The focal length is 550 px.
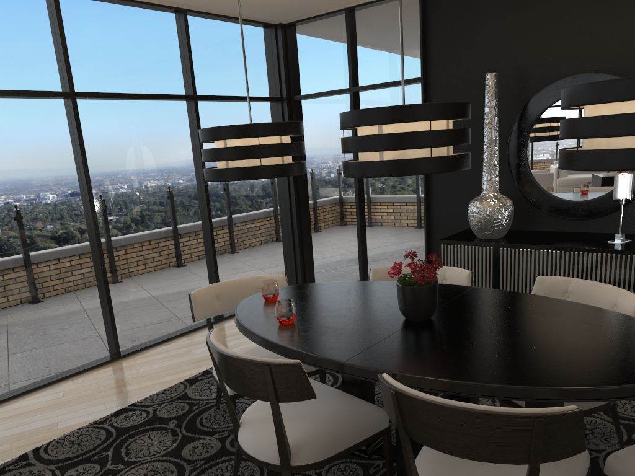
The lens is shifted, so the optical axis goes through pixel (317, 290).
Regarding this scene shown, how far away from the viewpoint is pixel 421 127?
2.11 m

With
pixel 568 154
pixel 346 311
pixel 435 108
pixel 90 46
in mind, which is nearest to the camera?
pixel 568 154

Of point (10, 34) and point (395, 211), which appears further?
point (395, 211)

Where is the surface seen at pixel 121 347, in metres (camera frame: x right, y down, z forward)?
(-1.60, 0.47, 4.49)

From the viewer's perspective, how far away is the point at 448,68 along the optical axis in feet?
14.9

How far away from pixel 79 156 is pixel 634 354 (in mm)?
3756

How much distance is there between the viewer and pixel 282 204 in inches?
228

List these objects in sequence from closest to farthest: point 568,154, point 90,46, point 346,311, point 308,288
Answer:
point 568,154
point 346,311
point 308,288
point 90,46

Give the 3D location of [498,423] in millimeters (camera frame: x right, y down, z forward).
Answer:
(508, 373, 1538)

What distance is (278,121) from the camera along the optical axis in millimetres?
5604

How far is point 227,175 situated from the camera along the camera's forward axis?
266cm

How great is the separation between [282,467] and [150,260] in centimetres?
289

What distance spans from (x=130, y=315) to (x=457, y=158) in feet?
10.7

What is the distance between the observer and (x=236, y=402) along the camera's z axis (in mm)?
3479

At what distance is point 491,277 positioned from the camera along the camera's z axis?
4.12 m

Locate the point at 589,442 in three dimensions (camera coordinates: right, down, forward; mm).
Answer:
(1364, 762, 2747)

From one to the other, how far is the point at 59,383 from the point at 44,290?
697 millimetres

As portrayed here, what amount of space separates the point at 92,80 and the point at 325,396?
309cm

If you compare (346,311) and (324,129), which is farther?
(324,129)

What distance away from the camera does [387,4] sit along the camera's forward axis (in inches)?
186

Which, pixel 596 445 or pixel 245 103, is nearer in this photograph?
pixel 596 445

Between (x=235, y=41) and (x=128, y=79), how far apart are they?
1.25 m

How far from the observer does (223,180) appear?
8.77ft
